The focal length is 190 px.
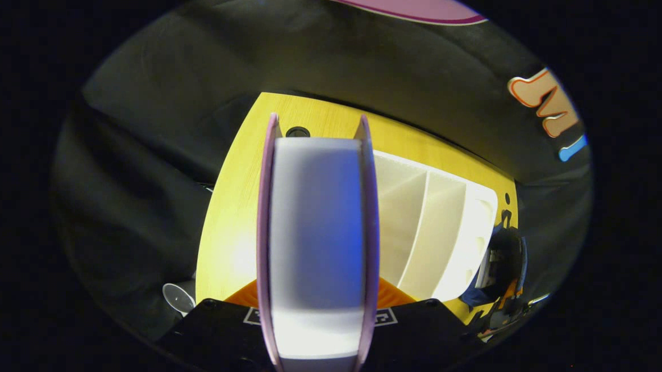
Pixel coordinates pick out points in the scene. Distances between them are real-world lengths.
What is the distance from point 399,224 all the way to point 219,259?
351mm

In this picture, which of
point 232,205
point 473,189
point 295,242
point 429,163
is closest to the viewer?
point 295,242

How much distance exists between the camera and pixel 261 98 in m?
0.41

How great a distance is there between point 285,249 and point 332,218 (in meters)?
0.03

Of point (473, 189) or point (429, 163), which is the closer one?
point (473, 189)

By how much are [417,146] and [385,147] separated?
10.9 cm

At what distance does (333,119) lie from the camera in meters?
0.44

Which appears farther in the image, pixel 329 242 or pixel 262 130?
pixel 262 130

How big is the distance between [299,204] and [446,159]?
0.55 metres

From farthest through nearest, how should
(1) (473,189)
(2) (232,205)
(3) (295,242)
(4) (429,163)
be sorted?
1. (4) (429,163)
2. (2) (232,205)
3. (1) (473,189)
4. (3) (295,242)

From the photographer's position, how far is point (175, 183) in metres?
0.44

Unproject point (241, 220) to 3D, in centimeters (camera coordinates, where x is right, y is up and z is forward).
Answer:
(-17.8, -7.9, 32.7)

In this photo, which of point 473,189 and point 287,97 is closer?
point 473,189

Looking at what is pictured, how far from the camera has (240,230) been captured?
1.055 feet

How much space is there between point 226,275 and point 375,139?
510 mm

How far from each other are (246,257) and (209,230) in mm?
101

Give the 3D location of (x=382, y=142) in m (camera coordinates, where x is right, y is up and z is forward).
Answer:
(0.135, 0.129, 0.454)

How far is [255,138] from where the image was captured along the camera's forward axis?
0.38 m

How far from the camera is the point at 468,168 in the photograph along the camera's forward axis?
1.605 feet

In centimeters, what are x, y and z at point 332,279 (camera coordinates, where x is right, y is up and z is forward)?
(0.1, -4.9, 7.5)

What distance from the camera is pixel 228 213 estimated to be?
0.32 m

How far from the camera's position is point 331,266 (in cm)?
7.7

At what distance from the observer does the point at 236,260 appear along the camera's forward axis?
305 millimetres
